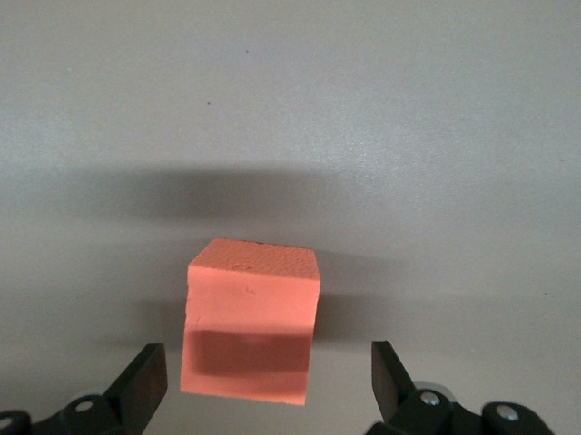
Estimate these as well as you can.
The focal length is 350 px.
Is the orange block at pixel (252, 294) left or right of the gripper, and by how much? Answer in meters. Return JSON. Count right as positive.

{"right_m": -0.007}

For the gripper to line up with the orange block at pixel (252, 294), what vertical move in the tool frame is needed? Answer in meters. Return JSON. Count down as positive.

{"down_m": -0.027}

